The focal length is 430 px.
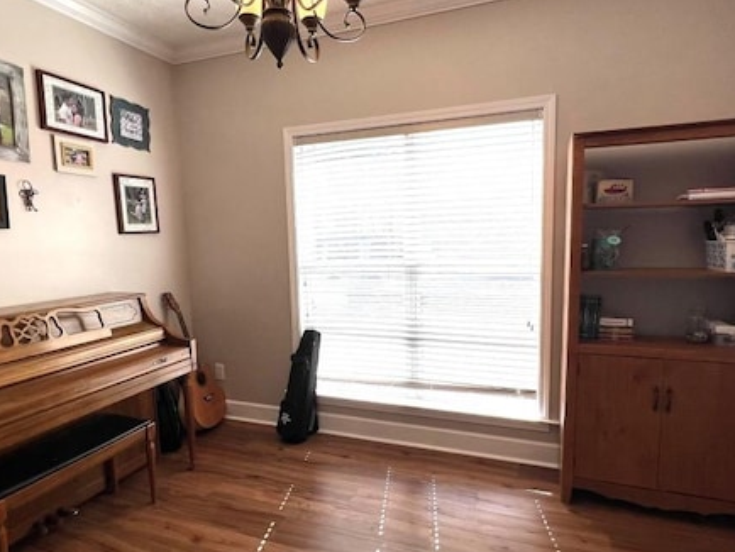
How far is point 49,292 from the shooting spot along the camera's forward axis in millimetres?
2292

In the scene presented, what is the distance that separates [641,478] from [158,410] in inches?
106

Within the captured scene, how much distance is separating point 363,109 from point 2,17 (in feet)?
5.99

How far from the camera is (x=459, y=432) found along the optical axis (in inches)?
102

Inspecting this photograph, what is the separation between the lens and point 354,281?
2790mm

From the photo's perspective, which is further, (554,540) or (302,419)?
(302,419)

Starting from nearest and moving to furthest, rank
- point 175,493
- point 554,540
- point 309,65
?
point 554,540, point 175,493, point 309,65

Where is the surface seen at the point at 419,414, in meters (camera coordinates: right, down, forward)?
(0.33, 0.87, 2.65)

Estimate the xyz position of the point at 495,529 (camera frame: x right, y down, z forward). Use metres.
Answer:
(0.59, 1.16, 1.92)

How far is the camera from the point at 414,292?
2645 mm

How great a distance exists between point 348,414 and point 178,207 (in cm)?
191

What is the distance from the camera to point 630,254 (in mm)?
2182

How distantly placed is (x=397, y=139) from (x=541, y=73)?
2.76 ft

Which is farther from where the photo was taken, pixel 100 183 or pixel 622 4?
pixel 100 183

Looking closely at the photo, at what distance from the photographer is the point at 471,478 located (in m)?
2.33

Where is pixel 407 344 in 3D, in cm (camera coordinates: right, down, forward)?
(26, 44, 270)

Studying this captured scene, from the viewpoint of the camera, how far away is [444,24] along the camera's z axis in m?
2.40

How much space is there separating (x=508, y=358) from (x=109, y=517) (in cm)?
223

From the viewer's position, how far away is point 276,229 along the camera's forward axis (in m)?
2.90

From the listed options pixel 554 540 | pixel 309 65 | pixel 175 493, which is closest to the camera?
pixel 554 540

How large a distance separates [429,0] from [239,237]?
6.17 ft

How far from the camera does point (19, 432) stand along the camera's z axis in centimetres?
160
